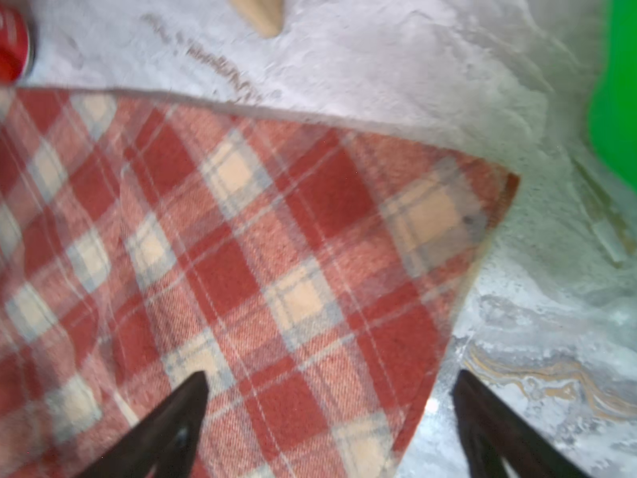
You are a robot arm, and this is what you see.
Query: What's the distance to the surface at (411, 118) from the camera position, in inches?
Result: ~5.9 inches
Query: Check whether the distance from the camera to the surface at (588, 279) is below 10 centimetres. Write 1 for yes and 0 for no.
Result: 0
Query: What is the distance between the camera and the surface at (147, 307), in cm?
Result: ~22.9 centimetres
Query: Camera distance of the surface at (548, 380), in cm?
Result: ~13.7 centimetres
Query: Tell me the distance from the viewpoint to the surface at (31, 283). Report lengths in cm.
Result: ~28.1 centimetres
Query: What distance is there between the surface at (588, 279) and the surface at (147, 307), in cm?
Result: ~29.5 centimetres
